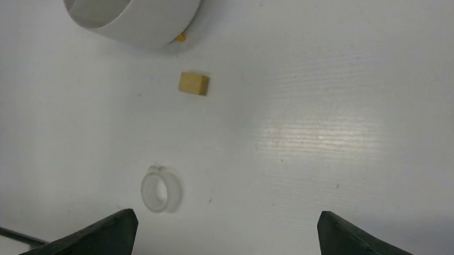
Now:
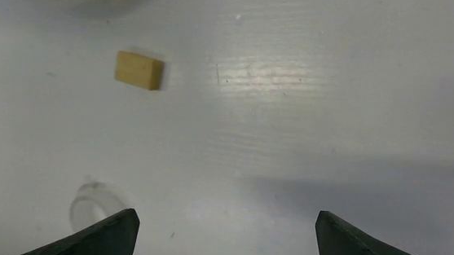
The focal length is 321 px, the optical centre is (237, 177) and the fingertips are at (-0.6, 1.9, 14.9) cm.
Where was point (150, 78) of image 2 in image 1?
[200, 86]
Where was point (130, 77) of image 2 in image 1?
[187, 87]
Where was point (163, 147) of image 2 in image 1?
[207, 134]
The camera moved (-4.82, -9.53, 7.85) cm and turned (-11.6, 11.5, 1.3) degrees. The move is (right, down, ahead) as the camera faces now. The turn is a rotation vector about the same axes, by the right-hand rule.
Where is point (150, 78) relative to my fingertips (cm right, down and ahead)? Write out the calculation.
Match in image 1: (200, 86)
Lens distortion: small
Corrected for the turn = (200, 86) rotated by (11.6, -11.5, -1.3) degrees = (123, 5)
Shift in y = 5 - 78 = -73 px
Pixels from centre = 5 - 177 = -172 px
Depth = (focal length * move down - pixels from centre * move ahead) / shift = (321 * (-9.53) - (-172) * 7.85) / (-73) = (-3059.13 - (-1350.2)) / (-73) = -1708.93 / (-73) = 23.4 cm
Right of the camera = (x - centre x) * depth / focal length = (150 - 237) * 23.4 / 321 = -6.3 cm
Down from the camera = (y - centre y) * depth / focal length = (78 - 177) * 23.4 / 321 = -7.2 cm
Offset = (right, down, depth) - fingertips = (-6.3, -7.2, 23.4) - (-0.6, 1.9, 14.9) = (-5.7, -9.1, 8.5) cm
Between the fingers? no
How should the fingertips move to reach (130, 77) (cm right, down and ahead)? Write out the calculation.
Match in image 1: (187, 87)
Lens distortion: small
Corrected for the turn = (187, 87) rotated by (11.6, -11.5, -1.3) degrees = (107, 6)
Shift in y = 6 - 77 = -71 px
Pixels from centre = 6 - 177 = -171 px
Depth = (focal length * move down - pixels from centre * move ahead) / shift = (321 * (-9.53) - (-171) * 7.85) / (-71) = (-3059.13 - (-1342.35)) / (-71) = -1716.78 / (-71) = 24.2 cm
Right of the camera = (x - centre x) * depth / focal length = (130 - 237) * 24.2 / 321 = -8.1 cm
Down from the camera = (y - centre y) * depth / focal length = (77 - 177) * 24.2 / 321 = -7.5 cm
Offset = (right, down, depth) - fingertips = (-8.1, -7.5, 24.2) - (-0.6, 1.9, 14.9) = (-7.5, -9.4, 9.3) cm
Between the fingers? no
